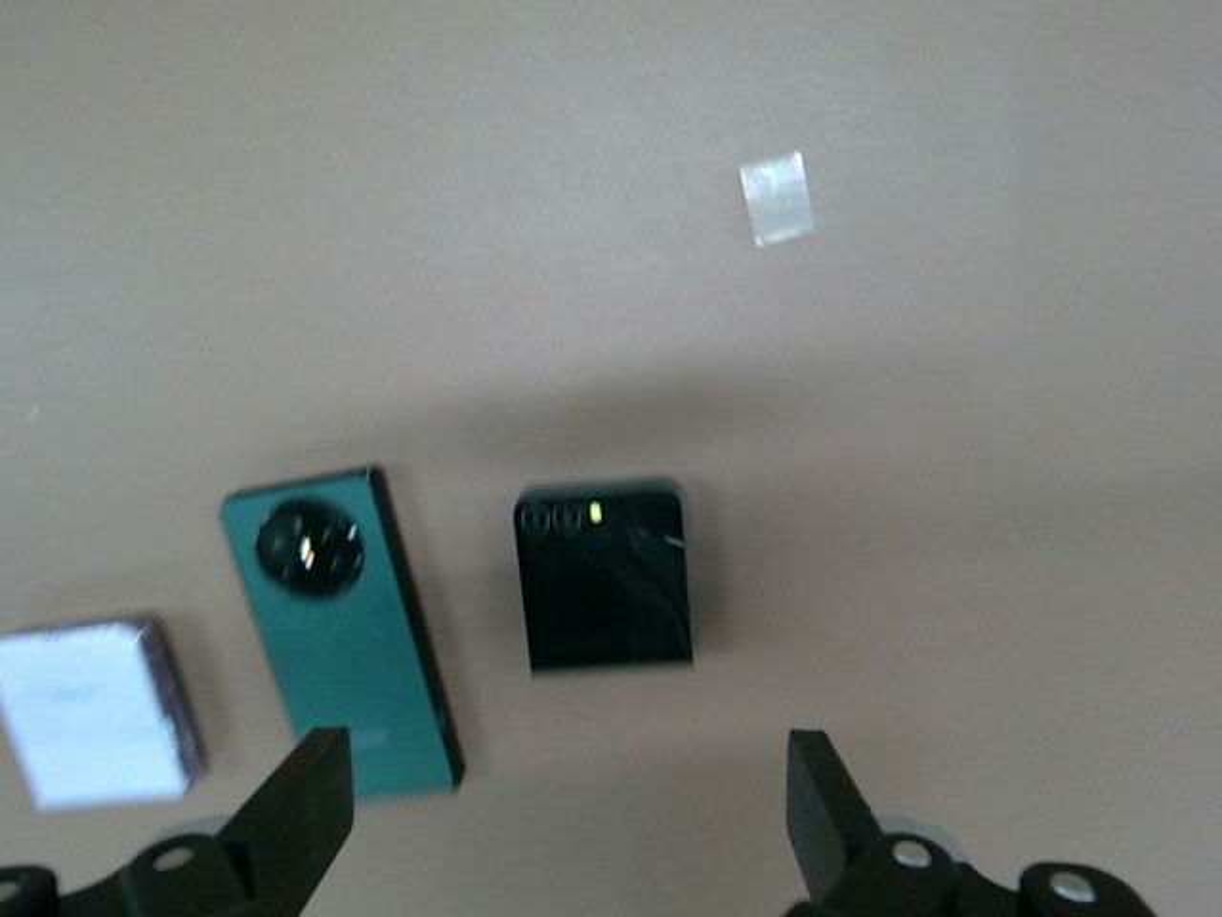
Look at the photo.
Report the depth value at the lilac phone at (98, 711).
Around 33.6 cm.
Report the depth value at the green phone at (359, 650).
Around 32.9 cm.
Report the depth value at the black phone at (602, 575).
Around 31.1 cm.
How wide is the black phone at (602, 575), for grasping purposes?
I'd put it at 6.9 cm.
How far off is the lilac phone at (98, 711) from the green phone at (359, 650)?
12.6 cm or so.
